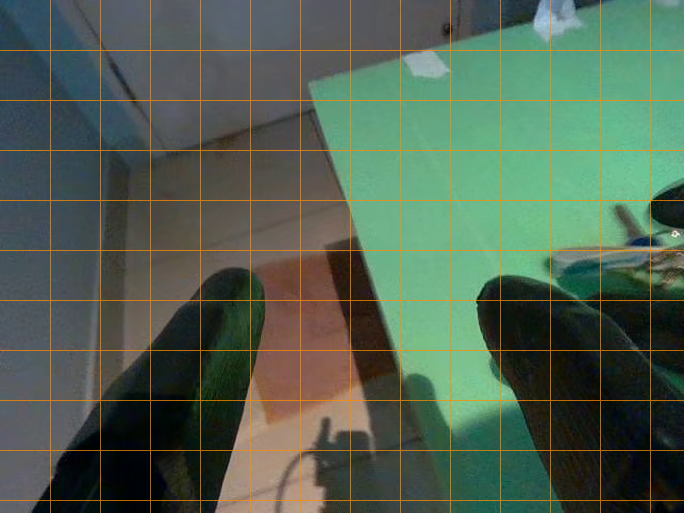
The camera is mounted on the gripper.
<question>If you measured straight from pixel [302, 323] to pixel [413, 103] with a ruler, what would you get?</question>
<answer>~23in.</answer>
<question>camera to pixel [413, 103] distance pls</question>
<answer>~17in.</answer>
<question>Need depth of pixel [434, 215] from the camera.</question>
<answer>~14in.</answer>
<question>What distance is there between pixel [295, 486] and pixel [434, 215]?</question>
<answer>~24in.</answer>
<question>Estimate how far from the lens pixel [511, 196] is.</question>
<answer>~14in.</answer>
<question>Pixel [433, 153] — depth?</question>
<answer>~16in.</answer>
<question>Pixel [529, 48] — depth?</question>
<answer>~19in.</answer>
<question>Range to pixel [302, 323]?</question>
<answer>~36in.</answer>
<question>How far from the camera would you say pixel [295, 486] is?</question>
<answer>~30in.</answer>
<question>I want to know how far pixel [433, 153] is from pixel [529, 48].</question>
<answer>~8in.</answer>
